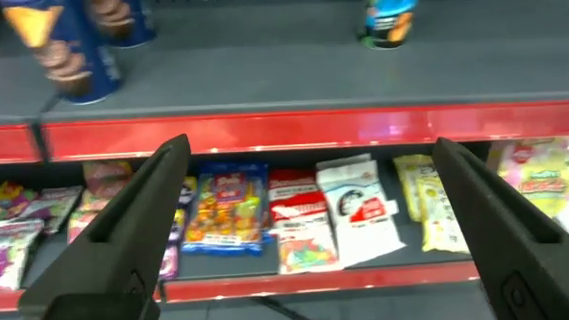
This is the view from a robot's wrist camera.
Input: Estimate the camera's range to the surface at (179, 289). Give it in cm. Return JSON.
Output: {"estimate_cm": 62.8}
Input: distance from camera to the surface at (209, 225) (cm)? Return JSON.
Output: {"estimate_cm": 66.7}
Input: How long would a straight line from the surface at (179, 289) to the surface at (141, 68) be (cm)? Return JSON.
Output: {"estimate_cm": 44.0}
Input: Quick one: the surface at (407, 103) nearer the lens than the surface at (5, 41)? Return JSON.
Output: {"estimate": true}
